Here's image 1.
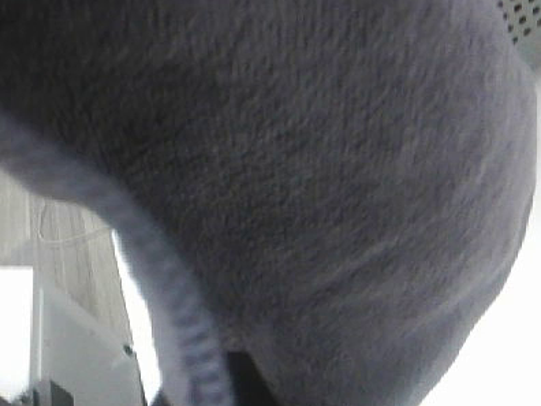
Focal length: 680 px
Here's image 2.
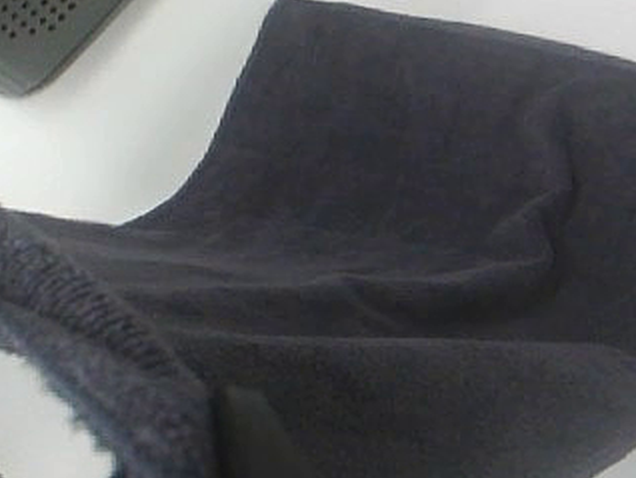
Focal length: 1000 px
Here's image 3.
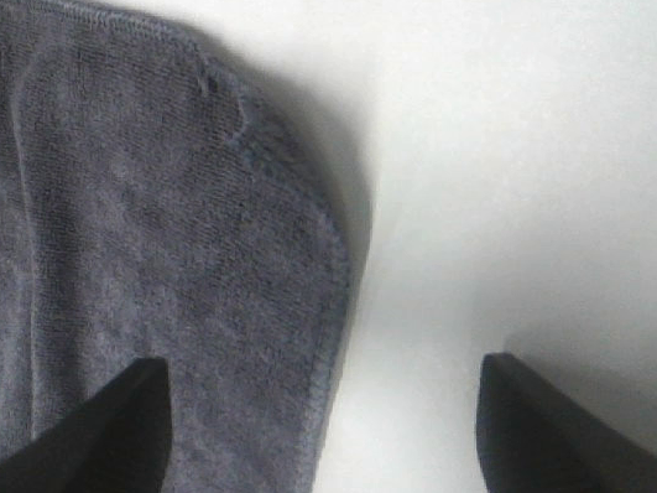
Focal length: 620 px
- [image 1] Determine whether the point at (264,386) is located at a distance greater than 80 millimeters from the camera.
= Yes.
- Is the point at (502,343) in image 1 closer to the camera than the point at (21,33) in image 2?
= Yes.
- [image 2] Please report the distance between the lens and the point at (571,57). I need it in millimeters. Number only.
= 532
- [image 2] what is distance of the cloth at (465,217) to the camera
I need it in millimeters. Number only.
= 514
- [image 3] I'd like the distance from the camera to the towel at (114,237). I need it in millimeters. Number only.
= 200
